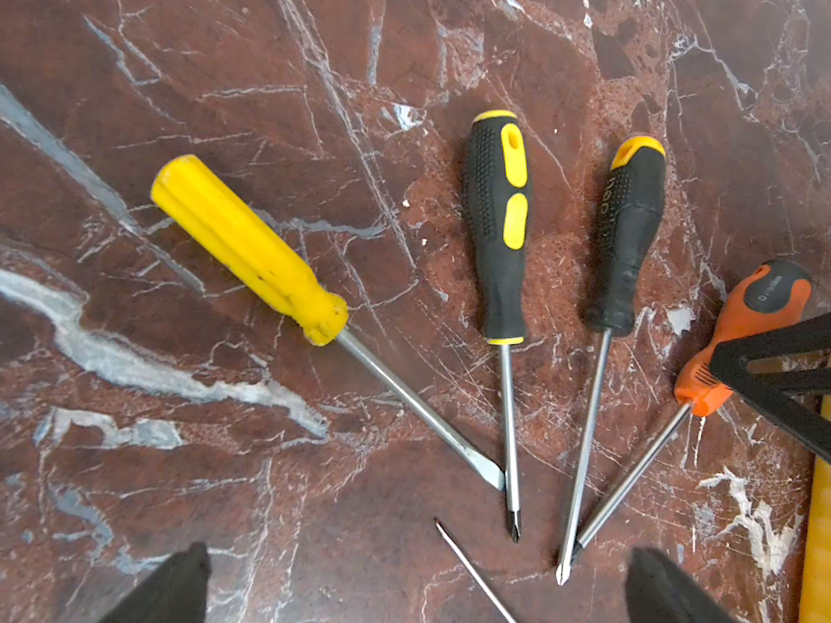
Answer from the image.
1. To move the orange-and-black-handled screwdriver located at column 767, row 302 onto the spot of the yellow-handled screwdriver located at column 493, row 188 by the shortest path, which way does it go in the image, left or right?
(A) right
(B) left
B
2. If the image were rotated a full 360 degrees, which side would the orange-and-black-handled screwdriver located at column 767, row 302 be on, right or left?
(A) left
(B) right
B
